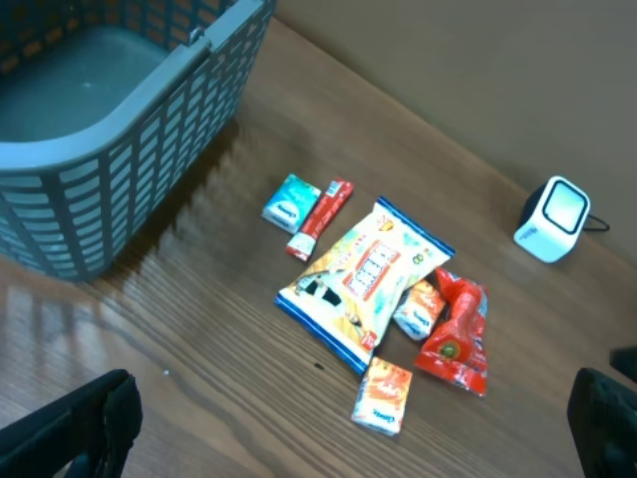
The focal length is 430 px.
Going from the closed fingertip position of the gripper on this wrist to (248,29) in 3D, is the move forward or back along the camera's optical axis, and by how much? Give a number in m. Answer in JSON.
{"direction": "forward", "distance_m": 0.308}

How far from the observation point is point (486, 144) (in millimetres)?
787

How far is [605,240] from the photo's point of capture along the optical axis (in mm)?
800

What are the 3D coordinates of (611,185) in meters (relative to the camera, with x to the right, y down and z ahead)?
(0.522, -0.096, 0.723)

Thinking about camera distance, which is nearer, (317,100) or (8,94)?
(8,94)

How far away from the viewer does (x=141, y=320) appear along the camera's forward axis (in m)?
0.481

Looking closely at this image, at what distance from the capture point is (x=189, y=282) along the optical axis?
0.517 m

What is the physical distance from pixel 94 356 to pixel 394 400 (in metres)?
0.322

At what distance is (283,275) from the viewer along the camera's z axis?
55.7 cm

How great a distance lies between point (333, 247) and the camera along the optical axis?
58.3 centimetres

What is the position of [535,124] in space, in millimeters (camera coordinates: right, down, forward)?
(377, -200, 717)

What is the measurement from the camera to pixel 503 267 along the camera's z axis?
68.5 cm

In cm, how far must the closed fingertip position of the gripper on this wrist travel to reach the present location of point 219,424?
40.6

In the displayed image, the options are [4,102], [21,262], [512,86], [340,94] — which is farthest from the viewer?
[340,94]

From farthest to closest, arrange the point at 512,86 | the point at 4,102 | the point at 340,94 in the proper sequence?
the point at 340,94 > the point at 512,86 > the point at 4,102

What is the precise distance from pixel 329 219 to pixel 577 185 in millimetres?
486

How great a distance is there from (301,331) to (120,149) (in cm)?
30.5

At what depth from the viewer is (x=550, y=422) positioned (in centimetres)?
57.0

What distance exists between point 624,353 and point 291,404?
333 mm

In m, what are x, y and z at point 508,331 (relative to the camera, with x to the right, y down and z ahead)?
(0.286, 0.139, 0.624)

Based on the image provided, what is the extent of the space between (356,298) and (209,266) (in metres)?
0.184

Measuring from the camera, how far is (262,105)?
692 millimetres

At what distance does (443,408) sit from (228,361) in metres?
0.274

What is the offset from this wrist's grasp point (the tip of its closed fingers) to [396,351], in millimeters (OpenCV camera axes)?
(94, 112, 458)

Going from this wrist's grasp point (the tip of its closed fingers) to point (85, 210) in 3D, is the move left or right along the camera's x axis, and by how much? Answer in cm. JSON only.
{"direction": "left", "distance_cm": 17.6}

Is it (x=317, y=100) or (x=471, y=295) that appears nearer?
(x=471, y=295)
